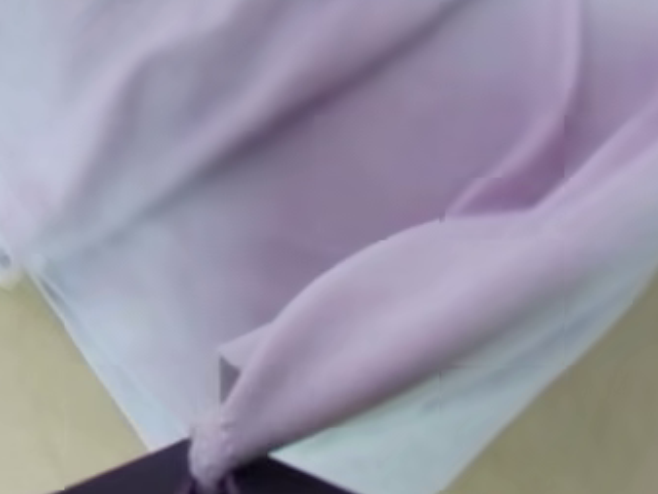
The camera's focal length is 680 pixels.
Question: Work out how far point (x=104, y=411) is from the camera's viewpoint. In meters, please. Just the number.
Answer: 0.210

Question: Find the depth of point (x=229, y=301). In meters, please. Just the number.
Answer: 0.230

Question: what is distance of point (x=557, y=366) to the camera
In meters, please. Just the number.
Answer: 0.253

